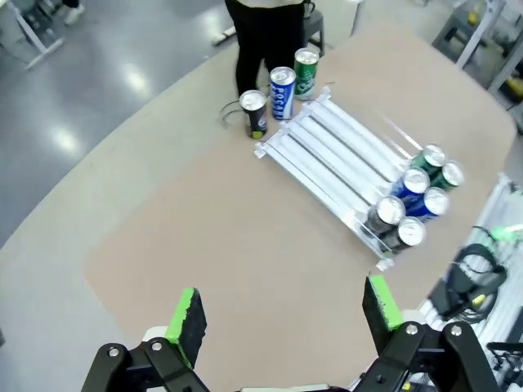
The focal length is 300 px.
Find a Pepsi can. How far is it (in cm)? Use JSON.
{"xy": [282, 75], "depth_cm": 57.5}
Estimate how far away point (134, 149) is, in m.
1.667
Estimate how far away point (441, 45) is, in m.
1.874
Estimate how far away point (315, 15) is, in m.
1.481
